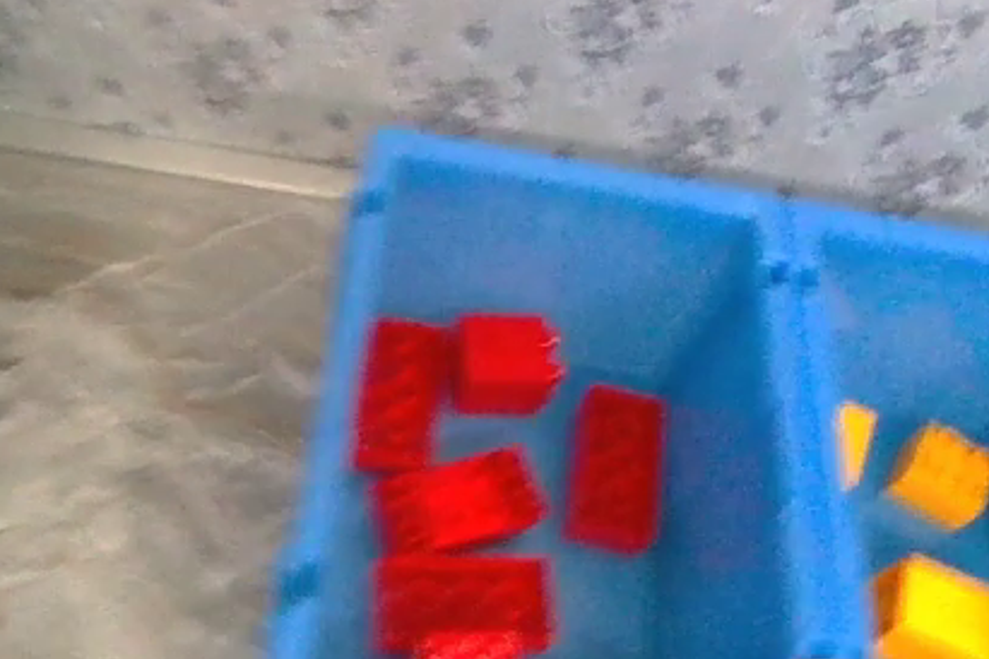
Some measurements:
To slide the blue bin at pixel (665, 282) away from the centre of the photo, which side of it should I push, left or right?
left
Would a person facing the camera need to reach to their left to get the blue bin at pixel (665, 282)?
yes
